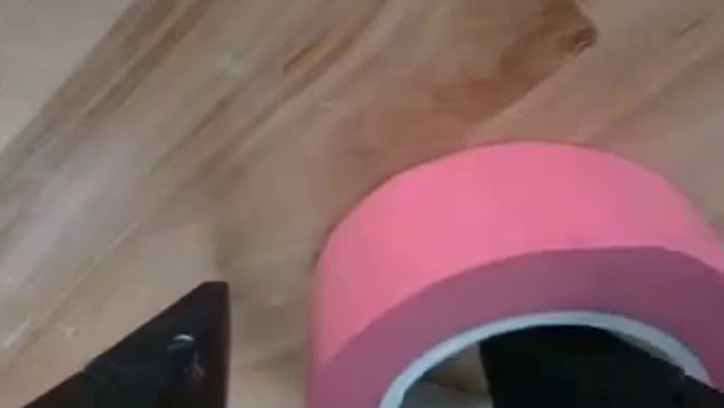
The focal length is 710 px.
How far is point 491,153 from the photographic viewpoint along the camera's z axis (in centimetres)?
10.1

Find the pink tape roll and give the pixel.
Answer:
(507, 219)

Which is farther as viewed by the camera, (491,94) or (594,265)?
(491,94)

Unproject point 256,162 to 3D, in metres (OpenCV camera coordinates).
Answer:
(-0.016, -0.006, 0.103)

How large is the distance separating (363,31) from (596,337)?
0.155 feet

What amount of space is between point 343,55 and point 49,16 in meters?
0.039

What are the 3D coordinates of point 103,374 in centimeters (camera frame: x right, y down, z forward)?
(-2.7, 1.8, 7.1)

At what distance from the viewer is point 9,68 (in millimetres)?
92

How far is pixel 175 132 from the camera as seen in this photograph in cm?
10.0

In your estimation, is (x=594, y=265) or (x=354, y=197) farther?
(x=354, y=197)

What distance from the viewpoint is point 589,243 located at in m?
0.075

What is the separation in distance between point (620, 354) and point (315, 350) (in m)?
0.035

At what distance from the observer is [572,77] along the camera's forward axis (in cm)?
9.8

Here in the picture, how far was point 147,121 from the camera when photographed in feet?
0.322

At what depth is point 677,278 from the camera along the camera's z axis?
0.077 metres

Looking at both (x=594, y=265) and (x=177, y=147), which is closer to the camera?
(x=594, y=265)

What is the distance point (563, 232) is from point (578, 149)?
29 mm

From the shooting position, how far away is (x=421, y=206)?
9.1 centimetres
